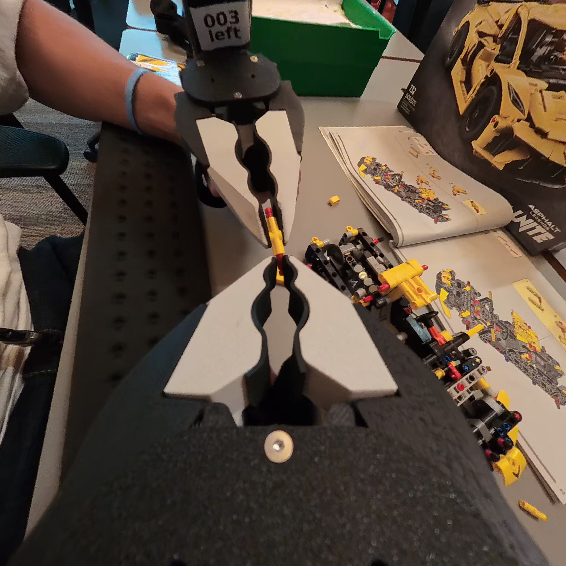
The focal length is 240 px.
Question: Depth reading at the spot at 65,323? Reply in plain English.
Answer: From where the picture was taken, the spot at 65,323 is about 23.6 centimetres away.

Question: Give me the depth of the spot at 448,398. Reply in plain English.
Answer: The camera sees the spot at 448,398 at a depth of 6.2 centimetres.

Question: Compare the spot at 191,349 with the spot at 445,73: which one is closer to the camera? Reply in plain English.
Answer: Of the spot at 191,349 and the spot at 445,73, nearest the camera position is the spot at 191,349.

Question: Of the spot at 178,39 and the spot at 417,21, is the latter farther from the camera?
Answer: yes

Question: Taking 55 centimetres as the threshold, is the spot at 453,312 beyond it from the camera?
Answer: no

